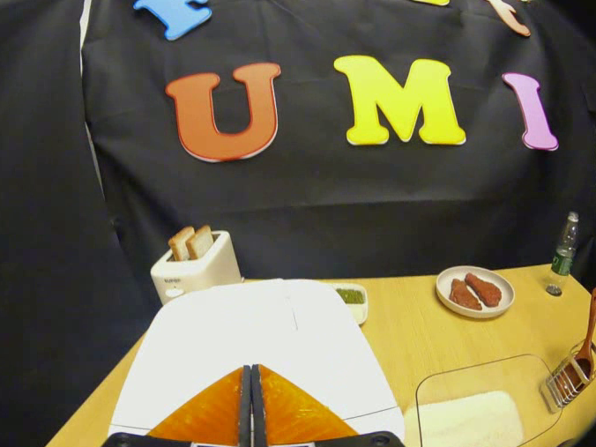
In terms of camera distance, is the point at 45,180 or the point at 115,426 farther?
the point at 45,180

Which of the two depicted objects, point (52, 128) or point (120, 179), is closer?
point (52, 128)

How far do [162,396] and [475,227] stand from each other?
2.931 ft

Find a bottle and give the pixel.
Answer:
(563, 254)

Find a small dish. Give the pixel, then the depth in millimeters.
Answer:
(353, 297), 608 millimeters

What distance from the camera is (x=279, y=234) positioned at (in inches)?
30.65

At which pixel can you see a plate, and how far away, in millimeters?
(473, 290), 571 millimeters

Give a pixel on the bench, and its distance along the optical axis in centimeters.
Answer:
(403, 338), 46.1 centimeters

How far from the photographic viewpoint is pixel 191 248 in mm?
515

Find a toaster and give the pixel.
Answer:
[194, 266]

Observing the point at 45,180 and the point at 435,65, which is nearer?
the point at 45,180

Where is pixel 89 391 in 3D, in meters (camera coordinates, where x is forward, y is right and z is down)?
(0.538, -0.635, 0.586)

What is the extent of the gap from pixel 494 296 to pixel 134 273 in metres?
1.021

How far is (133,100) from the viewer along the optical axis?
2.126 ft

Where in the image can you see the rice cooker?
(255, 338)

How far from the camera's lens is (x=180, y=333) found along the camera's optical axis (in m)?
0.227

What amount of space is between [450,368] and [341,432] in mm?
424

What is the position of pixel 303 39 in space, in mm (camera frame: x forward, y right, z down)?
(631, 38, -592)

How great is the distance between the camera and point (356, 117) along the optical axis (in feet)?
2.279

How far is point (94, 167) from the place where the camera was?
666 millimetres

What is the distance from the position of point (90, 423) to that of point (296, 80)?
97.0cm

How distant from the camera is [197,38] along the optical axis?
2.031ft

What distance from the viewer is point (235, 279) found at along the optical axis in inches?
25.22
